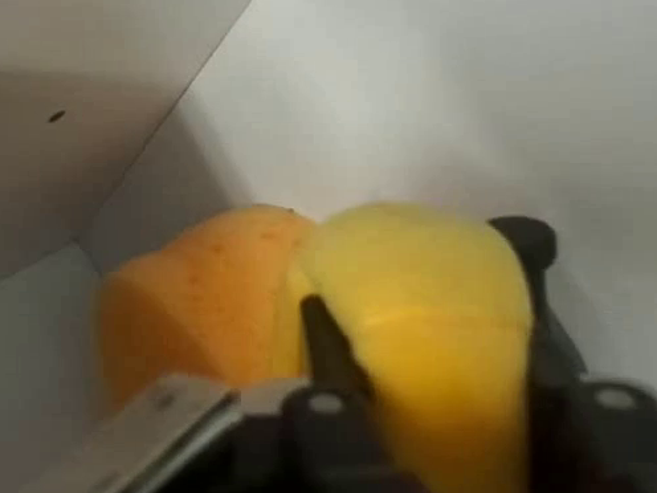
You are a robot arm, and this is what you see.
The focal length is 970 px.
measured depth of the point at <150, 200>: 32.3 cm
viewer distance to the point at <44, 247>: 34.3 cm
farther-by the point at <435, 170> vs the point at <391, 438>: 8.6 cm
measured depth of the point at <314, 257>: 17.0 cm
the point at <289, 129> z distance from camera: 26.1 cm
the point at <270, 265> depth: 24.2 cm
